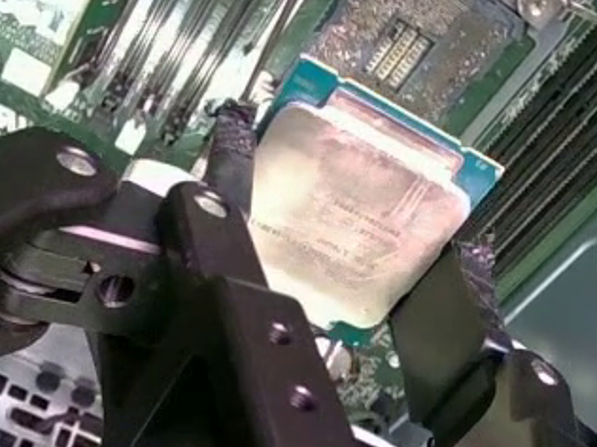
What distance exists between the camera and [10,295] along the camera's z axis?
9.6cm

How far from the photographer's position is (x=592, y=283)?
0.25 meters

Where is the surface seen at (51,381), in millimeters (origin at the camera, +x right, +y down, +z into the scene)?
(-109, 70, 324)

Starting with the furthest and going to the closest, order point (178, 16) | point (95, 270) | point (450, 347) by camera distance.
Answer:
point (178, 16) > point (450, 347) > point (95, 270)

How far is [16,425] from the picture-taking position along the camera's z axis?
0.30 metres

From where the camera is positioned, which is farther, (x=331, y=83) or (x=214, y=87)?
(x=214, y=87)

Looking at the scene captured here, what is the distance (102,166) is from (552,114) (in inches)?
6.75

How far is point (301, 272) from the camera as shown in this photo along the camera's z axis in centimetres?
15.1

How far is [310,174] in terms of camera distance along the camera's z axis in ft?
0.46

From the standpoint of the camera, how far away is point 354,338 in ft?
0.53

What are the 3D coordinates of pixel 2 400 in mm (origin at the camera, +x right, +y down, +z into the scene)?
(-124, 74, 307)

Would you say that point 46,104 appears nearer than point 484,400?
No

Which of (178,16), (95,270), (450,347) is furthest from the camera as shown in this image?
(178,16)

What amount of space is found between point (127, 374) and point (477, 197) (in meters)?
0.08

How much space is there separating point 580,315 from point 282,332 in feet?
0.61

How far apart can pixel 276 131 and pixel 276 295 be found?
50 millimetres

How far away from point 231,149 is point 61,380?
0.757 feet

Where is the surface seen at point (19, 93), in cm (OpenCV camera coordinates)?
(-9.0, -4.2, 24.2)

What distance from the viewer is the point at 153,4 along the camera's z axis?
22.2cm

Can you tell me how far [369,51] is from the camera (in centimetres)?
23.0

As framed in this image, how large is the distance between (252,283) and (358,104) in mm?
53

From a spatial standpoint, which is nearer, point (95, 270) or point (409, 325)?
point (95, 270)

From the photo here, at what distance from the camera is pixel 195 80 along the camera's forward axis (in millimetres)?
236
